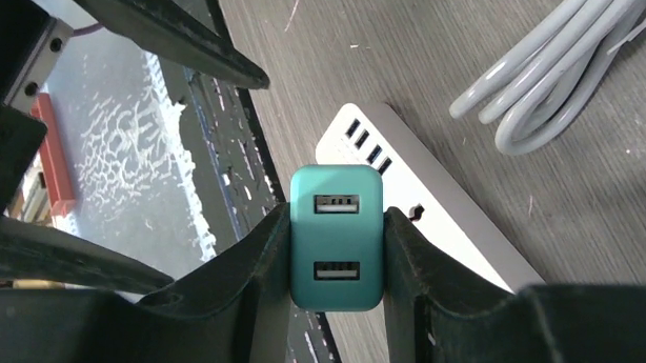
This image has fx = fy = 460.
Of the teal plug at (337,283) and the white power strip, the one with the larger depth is the white power strip.
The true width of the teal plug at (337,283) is 2.5 cm.
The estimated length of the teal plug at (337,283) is 4.0 cm.
